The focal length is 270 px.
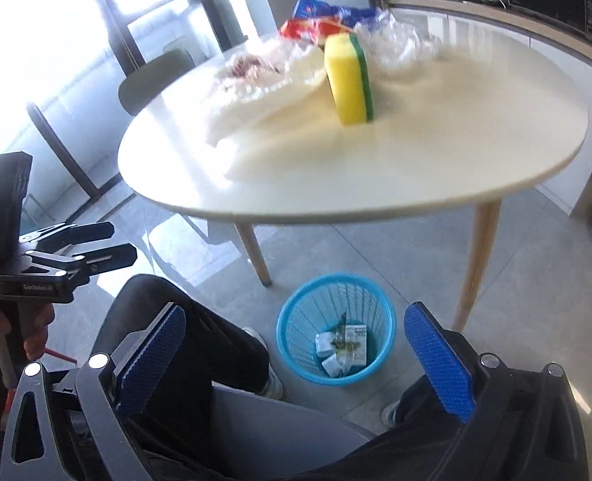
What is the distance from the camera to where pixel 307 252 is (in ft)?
3.46

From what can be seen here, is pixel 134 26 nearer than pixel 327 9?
No

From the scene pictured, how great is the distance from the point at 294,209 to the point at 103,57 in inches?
125.04

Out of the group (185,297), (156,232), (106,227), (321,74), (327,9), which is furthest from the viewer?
(156,232)

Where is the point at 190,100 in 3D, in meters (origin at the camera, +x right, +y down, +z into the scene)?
(-0.160, -0.211, 0.353)

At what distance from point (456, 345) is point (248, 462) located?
368mm

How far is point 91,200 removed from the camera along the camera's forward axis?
1.92 m

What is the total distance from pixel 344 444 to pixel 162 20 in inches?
108.65

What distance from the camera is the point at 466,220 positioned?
3.047 feet

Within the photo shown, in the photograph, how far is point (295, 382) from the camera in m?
0.77

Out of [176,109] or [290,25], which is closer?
[290,25]

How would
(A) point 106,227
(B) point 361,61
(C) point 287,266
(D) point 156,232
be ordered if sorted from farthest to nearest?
(D) point 156,232 → (C) point 287,266 → (A) point 106,227 → (B) point 361,61

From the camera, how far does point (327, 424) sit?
0.998 feet

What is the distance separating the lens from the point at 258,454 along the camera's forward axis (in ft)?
0.95

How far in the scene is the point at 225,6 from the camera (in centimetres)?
148.6

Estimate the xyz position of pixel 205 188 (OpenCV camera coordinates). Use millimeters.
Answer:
(-65, -37, 187)

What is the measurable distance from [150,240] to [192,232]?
0.29 meters

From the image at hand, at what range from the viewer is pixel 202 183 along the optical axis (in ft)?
0.63

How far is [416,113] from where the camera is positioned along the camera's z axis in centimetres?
18.1

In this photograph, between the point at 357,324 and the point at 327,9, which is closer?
the point at 327,9

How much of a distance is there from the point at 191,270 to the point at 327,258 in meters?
0.61

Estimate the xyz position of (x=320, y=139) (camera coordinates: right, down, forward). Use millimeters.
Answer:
(18, -72, 186)

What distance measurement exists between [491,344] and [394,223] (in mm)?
591
